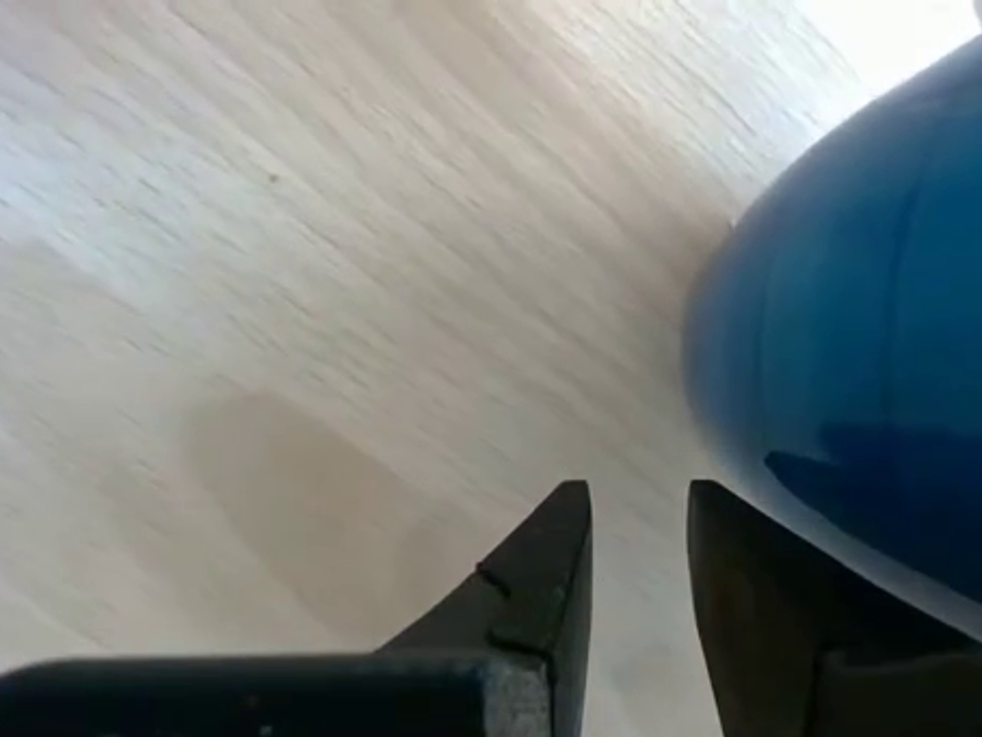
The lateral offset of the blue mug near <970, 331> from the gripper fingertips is 2.3 cm to the right.
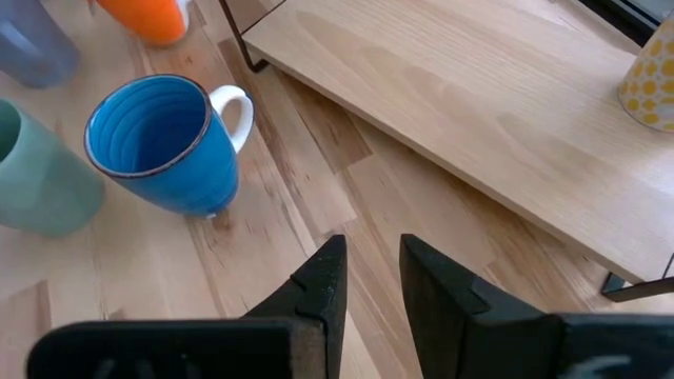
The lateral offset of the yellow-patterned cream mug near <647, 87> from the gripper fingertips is 21.9 cm to the right.
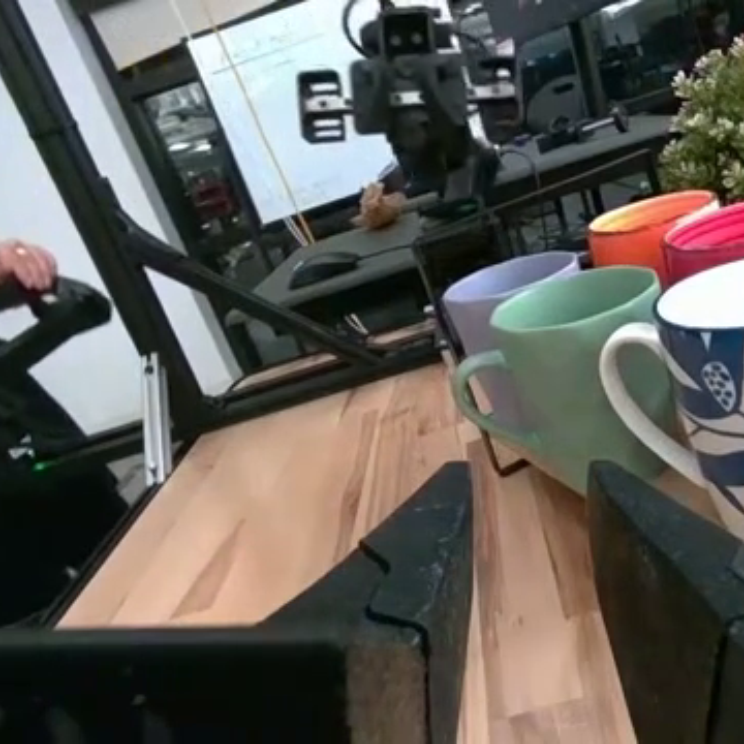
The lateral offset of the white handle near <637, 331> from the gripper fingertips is 5.9 cm to the right.
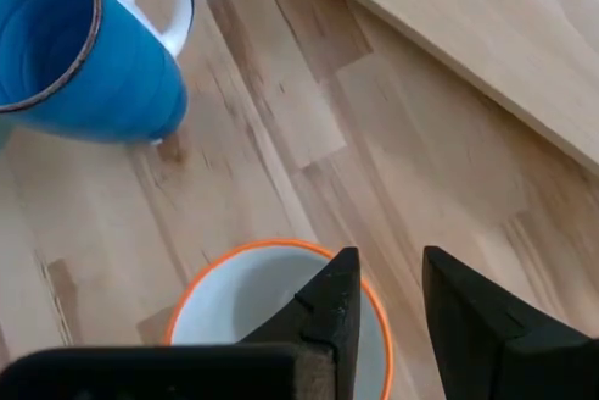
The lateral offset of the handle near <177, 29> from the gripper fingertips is 12.0 cm to the left.
